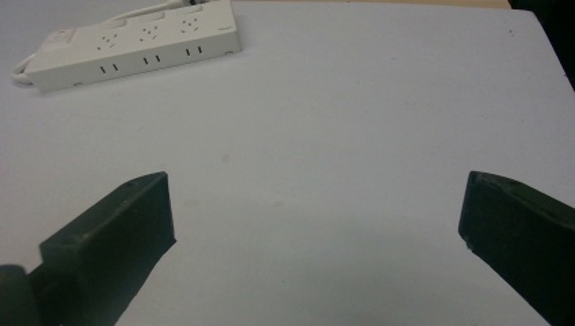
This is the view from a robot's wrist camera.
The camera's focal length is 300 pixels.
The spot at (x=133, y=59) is 0.017 m above the table.
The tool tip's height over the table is 0.071 m.
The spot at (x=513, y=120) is 0.000 m above the table.
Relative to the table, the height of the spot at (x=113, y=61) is 0.019 m.
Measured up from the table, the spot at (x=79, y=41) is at 0.025 m.
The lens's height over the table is 0.161 m.
